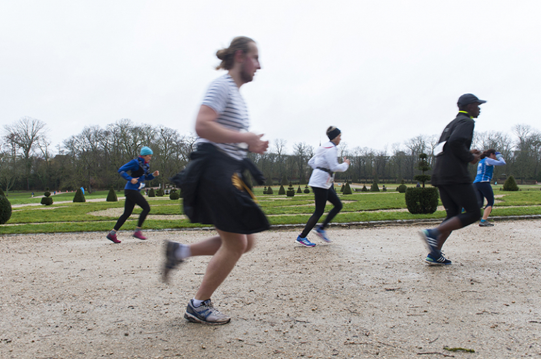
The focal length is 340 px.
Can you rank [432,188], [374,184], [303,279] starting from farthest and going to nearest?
[374,184] > [432,188] > [303,279]

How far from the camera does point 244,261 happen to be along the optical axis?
431 cm

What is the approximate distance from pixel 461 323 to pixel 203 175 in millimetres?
1961

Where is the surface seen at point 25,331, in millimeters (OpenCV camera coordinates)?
(-1662, 1028, 2298)

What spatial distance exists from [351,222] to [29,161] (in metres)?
55.9

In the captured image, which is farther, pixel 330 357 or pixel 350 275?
pixel 350 275

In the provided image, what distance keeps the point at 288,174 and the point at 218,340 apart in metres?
76.0

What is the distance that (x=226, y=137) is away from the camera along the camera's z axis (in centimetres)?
202

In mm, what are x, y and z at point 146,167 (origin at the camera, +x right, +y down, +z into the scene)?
(-2386, -226, 6535)

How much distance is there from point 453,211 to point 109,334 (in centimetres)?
376

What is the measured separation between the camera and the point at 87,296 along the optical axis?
3.05m

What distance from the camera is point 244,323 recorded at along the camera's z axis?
2.36 meters

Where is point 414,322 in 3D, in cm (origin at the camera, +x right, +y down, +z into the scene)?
(97, 96, 233)

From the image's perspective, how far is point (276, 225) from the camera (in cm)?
766

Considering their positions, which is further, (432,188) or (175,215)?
(175,215)

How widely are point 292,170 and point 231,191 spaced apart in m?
76.6

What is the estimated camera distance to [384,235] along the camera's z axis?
6338 millimetres

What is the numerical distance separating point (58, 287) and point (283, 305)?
231 cm

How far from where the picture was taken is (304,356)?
188cm

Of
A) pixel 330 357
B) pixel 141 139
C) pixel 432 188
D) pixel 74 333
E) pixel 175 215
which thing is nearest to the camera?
pixel 330 357

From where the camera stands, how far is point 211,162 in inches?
83.4

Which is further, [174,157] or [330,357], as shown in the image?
[174,157]

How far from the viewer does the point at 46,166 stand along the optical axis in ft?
172
